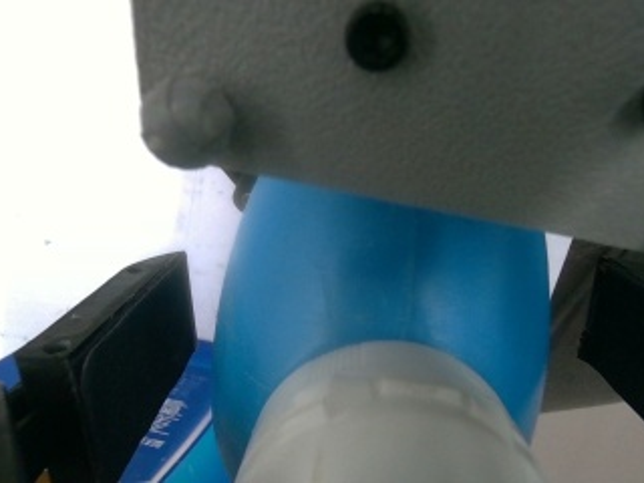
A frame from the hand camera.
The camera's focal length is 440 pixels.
> Does the spot at 59,230 appear closer to the camera than the spot at 327,379 in this picture? Return a boolean.
False
> The spot at 488,270 and the spot at 105,73: which one is nearer to the camera? Tell me briefly.
The spot at 488,270.
> depth of the spot at 512,306
Tell me briefly.
Looks like 78 millimetres.
> Could you estimate how far the spot at 302,258 is from the camera? Tell me briefly.
Roughly 79 millimetres from the viewpoint.
